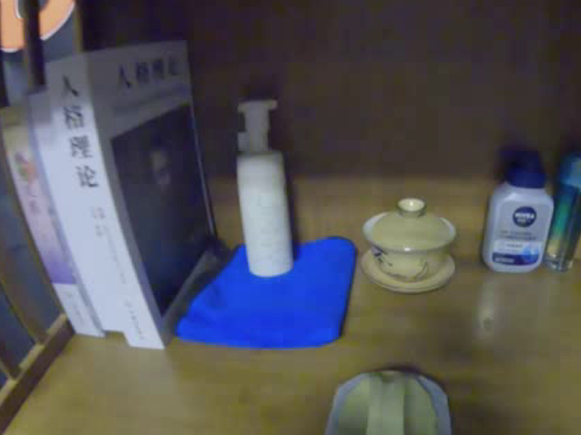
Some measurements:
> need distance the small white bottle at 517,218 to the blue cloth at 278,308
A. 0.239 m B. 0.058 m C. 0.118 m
A
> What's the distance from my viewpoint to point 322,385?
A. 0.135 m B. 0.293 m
B
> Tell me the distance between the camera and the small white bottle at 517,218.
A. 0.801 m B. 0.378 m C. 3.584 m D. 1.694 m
B
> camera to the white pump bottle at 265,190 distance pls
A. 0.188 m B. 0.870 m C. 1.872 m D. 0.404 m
D
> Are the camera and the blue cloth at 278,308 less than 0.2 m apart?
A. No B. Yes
A
